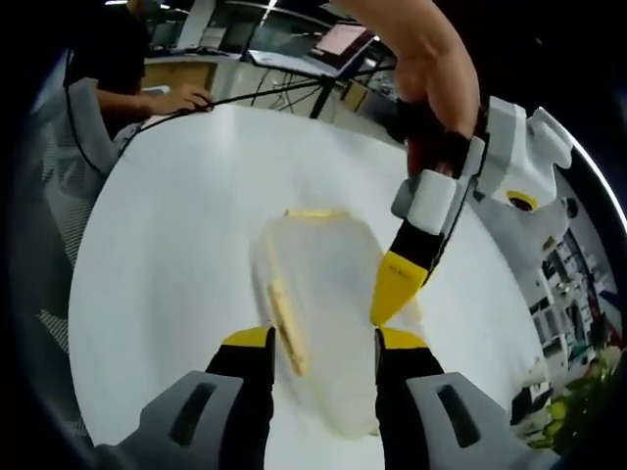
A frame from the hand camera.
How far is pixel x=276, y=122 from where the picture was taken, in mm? 445 millimetres.
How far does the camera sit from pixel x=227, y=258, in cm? Depth: 19.7 centimetres.
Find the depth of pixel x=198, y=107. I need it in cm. Its depth is about 33.4 centimetres.
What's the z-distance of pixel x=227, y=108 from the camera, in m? Somewhere near 0.416 metres.
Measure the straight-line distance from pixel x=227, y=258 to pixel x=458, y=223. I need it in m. My estimate is 0.622 metres.
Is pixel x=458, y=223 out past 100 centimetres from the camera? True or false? false
